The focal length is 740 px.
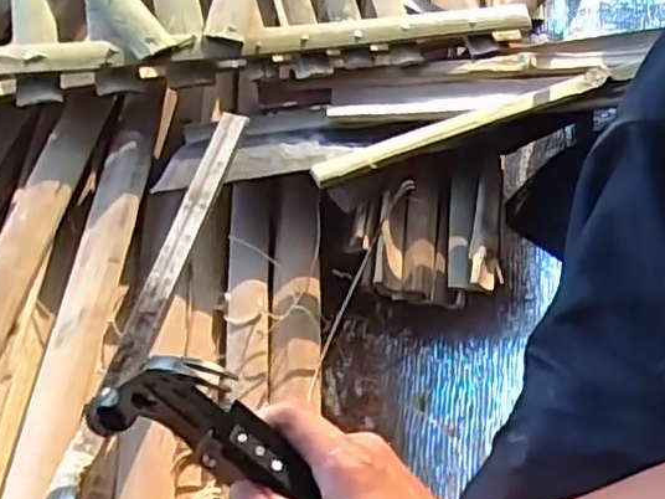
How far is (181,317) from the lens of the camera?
53.4 centimetres

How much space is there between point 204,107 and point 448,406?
0.292m

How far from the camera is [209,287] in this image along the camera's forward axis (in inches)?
21.57

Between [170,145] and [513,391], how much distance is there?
0.320 metres

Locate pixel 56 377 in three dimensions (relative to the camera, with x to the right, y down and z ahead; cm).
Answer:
(-16.1, 7.3, 49.8)

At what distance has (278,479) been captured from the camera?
375 mm

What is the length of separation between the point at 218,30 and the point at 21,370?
10.24 inches

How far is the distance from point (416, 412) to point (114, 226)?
248mm

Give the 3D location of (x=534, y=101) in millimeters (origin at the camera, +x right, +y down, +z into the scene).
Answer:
(163, -119, 568)

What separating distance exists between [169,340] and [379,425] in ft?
0.536

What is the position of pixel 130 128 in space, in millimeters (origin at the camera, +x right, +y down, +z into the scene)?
(-143, -91, 566)

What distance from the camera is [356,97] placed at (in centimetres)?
58.0

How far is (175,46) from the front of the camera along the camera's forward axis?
55.4 cm

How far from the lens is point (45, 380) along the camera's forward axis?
0.495 metres

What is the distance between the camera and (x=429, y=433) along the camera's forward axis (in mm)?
553

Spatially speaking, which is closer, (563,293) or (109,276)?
(563,293)

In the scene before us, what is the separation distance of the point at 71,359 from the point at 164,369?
176 millimetres

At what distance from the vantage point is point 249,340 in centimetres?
52.8

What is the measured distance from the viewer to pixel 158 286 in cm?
47.9
